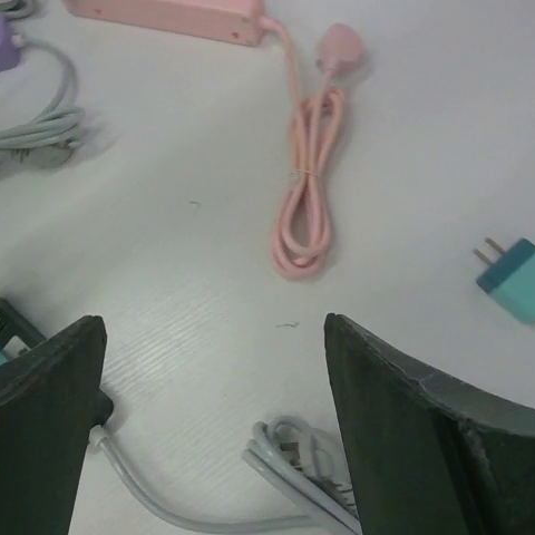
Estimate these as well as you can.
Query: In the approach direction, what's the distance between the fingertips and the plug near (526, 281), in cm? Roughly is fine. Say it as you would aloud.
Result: twelve centimetres
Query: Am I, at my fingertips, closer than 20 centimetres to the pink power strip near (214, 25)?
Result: no
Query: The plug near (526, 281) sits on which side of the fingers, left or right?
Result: right
